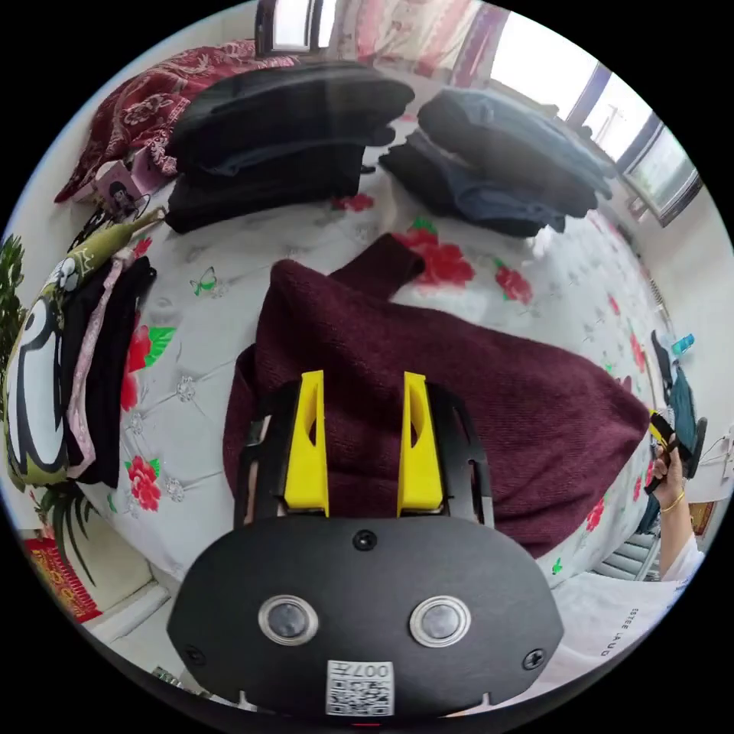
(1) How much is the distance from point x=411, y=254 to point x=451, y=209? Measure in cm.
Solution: 13.0 cm.
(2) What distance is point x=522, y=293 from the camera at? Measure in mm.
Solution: 271 mm.
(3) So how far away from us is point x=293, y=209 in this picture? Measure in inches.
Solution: 10.7 in.
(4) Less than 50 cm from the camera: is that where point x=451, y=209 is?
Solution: Yes.
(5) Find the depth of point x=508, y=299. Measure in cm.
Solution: 26.3 cm.
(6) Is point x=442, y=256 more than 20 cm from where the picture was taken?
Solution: Yes.
